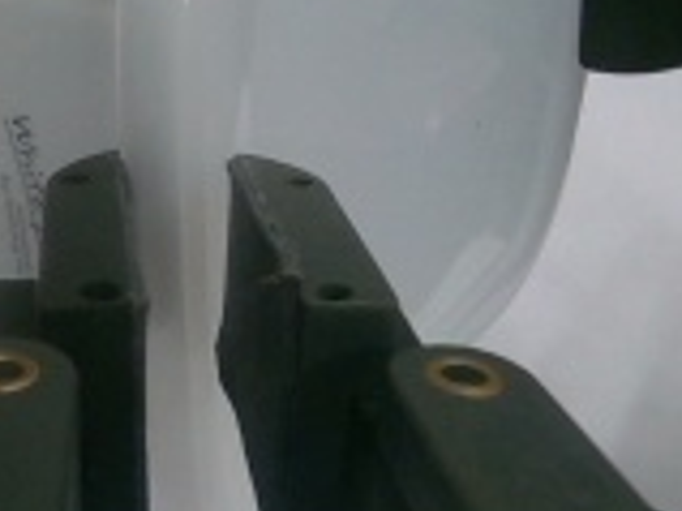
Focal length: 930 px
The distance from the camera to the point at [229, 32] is 11.3 centimetres.
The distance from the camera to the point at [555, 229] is 38.0 centimetres.
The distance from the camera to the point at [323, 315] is 8.3 centimetres.
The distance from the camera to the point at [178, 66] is 10.7 centimetres.
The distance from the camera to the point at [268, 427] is 9.0 centimetres.
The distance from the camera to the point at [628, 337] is 35.6 centimetres.
